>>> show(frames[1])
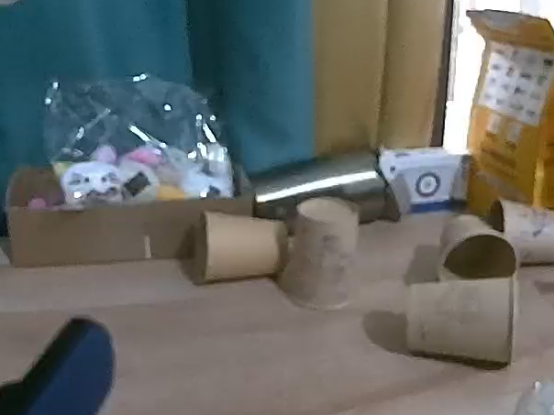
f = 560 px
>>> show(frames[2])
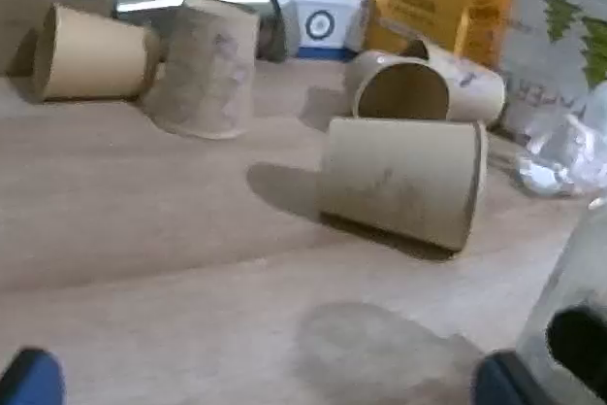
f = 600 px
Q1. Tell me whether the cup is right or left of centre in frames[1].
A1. right

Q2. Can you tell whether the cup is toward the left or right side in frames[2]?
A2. right

